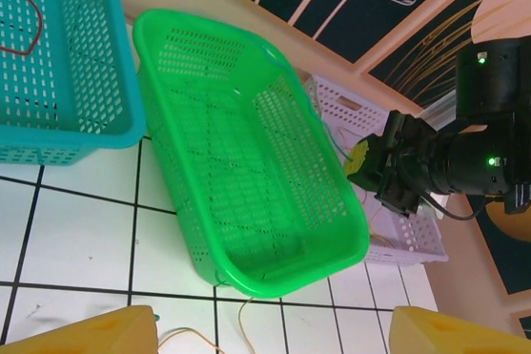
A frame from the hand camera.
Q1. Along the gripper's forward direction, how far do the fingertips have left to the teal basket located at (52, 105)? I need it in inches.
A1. 13.6 in along the approach axis.

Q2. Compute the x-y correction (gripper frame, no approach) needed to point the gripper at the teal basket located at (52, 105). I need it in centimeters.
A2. Move 24.5 cm to the left and 3.3 cm down.

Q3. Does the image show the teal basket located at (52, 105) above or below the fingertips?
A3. In the image, the teal basket located at (52, 105) is above the fingertips.

